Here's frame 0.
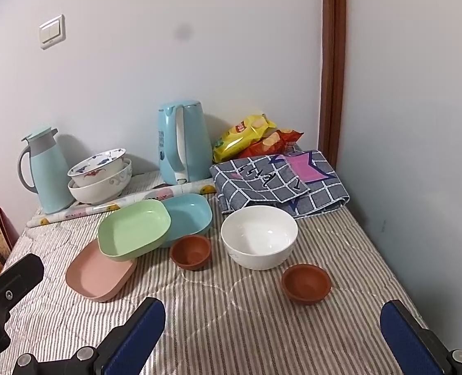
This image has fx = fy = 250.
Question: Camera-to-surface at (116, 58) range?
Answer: approximately 60.3 cm

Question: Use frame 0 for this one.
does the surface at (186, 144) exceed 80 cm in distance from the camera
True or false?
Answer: false

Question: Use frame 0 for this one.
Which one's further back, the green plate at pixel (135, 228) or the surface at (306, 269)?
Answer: the green plate at pixel (135, 228)

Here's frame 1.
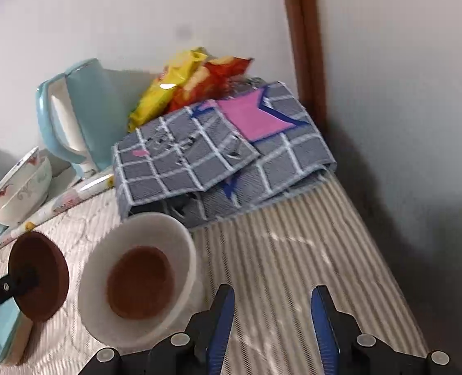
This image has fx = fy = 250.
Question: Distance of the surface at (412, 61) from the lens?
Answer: approximately 20.9 cm

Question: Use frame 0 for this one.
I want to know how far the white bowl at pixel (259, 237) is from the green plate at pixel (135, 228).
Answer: approximately 24.1 cm

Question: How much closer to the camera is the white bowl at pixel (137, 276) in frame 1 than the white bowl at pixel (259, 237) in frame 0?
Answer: 21.7 cm

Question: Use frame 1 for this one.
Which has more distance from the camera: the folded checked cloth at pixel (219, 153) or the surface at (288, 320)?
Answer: the folded checked cloth at pixel (219, 153)

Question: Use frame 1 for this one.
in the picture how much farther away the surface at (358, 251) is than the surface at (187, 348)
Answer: approximately 13.7 cm

